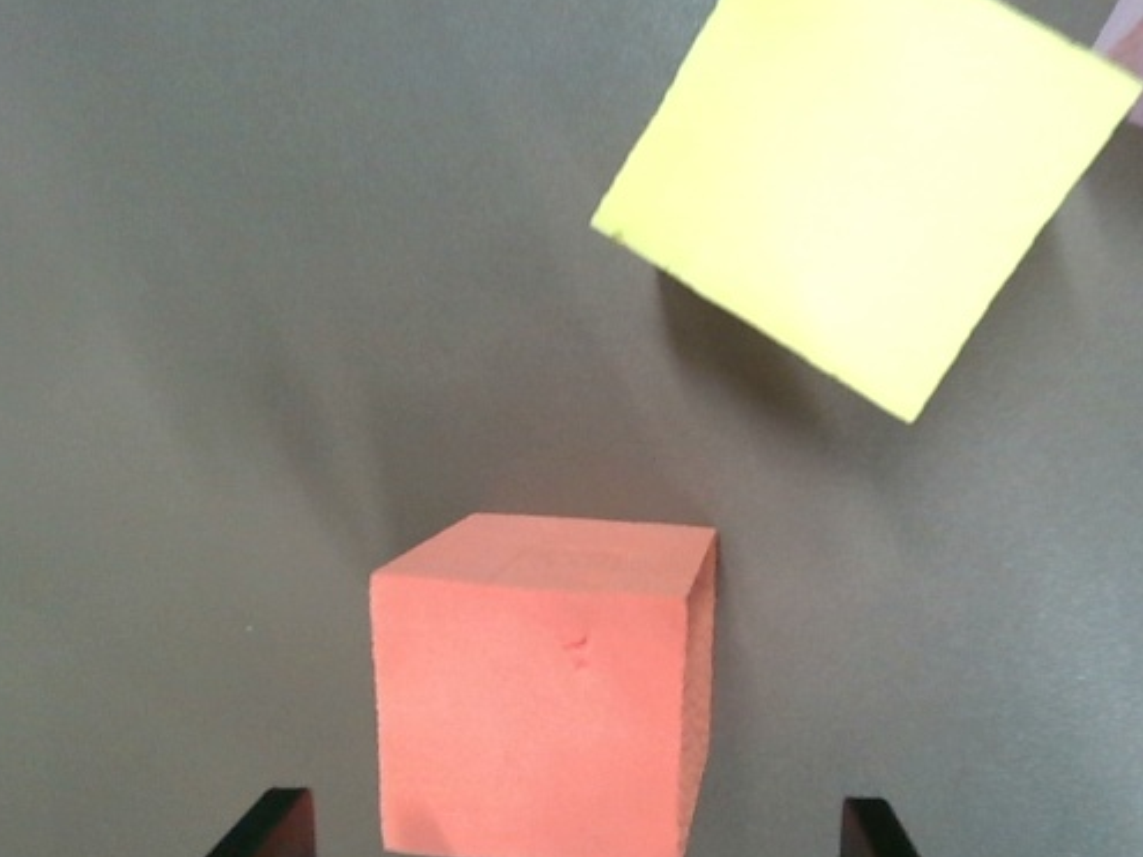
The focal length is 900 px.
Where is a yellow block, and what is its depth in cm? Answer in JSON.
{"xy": [867, 137], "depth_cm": 13.9}
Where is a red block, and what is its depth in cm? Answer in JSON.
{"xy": [539, 643], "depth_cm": 16.8}
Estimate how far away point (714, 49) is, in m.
0.14
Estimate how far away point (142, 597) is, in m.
0.25
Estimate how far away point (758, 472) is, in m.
0.21
